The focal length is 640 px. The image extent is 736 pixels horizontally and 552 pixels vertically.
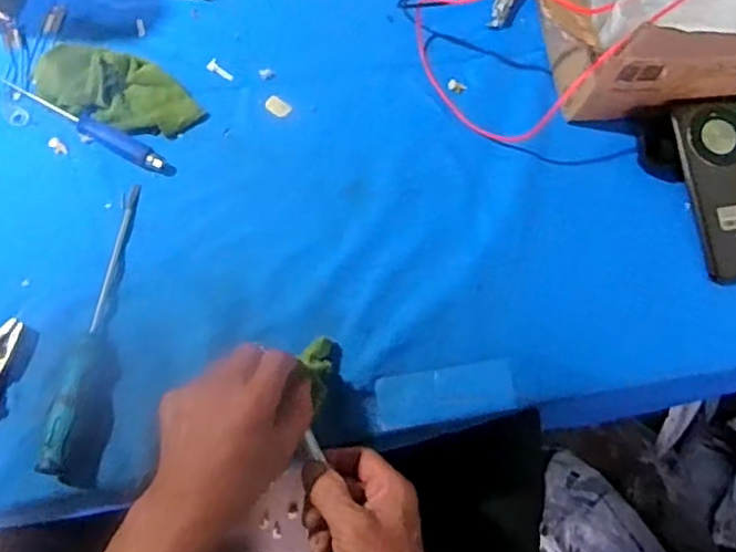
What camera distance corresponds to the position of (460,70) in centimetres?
63.7

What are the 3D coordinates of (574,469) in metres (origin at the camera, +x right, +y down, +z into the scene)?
(0.347, 0.323, 1.101)

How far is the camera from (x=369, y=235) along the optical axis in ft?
1.872

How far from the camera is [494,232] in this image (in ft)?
1.890

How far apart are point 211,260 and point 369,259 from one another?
0.453 feet

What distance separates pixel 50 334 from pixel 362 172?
303mm

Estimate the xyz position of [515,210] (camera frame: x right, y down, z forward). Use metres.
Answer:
(0.134, -0.061, 0.584)

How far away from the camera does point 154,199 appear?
573 mm

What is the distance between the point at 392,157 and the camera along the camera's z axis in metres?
0.597

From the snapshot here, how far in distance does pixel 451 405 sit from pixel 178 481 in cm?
22.0

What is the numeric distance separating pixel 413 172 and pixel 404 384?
196 mm

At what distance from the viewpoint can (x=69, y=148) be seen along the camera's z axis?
0.588 m

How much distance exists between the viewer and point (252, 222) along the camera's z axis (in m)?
0.567

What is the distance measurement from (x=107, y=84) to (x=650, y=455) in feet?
3.107

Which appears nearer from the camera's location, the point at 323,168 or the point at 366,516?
the point at 366,516

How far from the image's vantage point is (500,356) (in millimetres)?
541

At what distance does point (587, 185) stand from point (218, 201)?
34.2 cm

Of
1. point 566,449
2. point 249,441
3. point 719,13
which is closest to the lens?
point 249,441

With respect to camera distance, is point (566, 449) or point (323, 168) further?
point (566, 449)

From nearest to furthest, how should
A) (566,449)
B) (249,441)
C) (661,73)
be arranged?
1. (249,441)
2. (661,73)
3. (566,449)

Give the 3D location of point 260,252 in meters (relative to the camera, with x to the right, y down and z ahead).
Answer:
(-0.095, -0.022, 0.559)

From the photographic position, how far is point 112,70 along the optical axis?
59.3 centimetres

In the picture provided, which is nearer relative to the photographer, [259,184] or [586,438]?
[259,184]
